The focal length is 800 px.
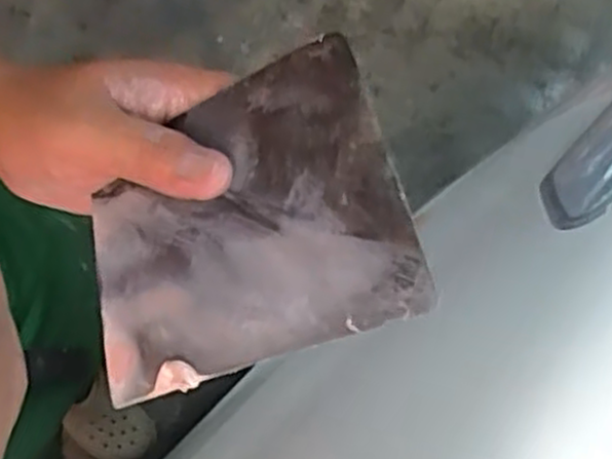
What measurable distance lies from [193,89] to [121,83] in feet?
0.09

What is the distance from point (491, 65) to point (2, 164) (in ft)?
4.61

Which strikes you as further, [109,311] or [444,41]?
[444,41]

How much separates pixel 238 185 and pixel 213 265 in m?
0.03

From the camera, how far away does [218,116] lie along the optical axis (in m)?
0.29

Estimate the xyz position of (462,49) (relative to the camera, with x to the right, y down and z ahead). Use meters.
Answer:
(0.304, -0.350, 1.584)

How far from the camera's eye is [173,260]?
296 mm

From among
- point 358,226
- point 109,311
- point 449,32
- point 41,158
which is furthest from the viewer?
point 449,32

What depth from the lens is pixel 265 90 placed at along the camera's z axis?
0.28 m

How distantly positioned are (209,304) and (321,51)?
96mm

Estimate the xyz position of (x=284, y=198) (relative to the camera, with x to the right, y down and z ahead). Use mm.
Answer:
(-7, -10, 268)

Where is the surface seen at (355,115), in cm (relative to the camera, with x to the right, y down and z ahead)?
(1.6, -3.6, 25.6)

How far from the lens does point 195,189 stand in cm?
27.1

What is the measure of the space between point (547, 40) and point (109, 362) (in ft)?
4.70

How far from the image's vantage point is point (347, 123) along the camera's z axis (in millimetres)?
257

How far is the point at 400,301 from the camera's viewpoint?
0.24 m

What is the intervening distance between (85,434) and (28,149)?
1.17m

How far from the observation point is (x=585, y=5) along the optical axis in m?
1.55

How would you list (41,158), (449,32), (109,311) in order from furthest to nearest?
(449,32), (109,311), (41,158)

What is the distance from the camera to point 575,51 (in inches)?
61.20

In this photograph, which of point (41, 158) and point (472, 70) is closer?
point (41, 158)

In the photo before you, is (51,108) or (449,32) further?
(449,32)

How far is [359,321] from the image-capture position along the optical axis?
0.25 m
